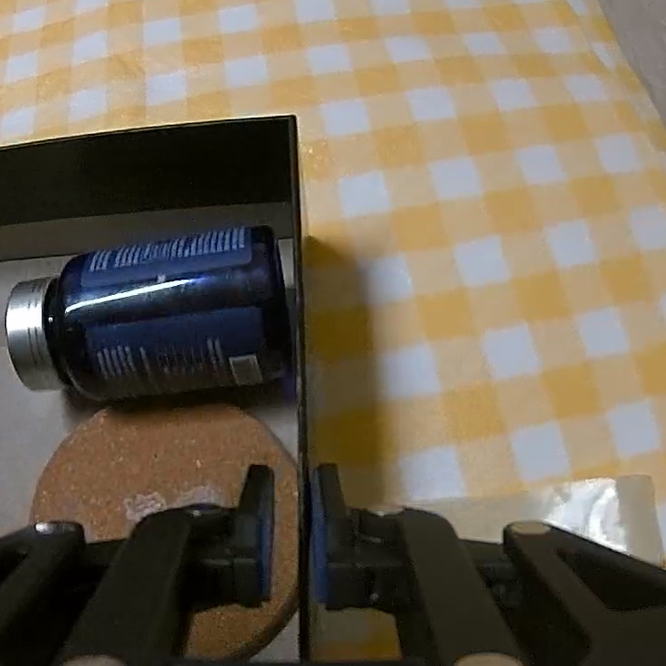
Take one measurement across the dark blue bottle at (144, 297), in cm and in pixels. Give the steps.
Physical size ≈ 5.0 cm
Endpoints: (137, 243), (159, 398)
Size in the image = √((159 - 137)² + (398 - 243)²) = 157 px
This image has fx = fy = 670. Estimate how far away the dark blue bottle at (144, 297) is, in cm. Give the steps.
Distance = focal length × physical size / size in the image = 670 × 5.0 / 157 = 21.3 cm
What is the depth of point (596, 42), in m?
0.31
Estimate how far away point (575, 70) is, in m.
0.29
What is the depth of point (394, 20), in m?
0.31
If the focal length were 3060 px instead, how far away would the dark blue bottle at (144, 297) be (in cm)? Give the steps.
Distance = focal length × physical size / size in the image = 3060 × 5.0 / 157 = 97.5 cm
